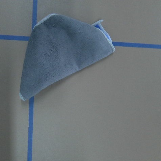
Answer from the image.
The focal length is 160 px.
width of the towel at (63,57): 5.3in
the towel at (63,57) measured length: 8.1in
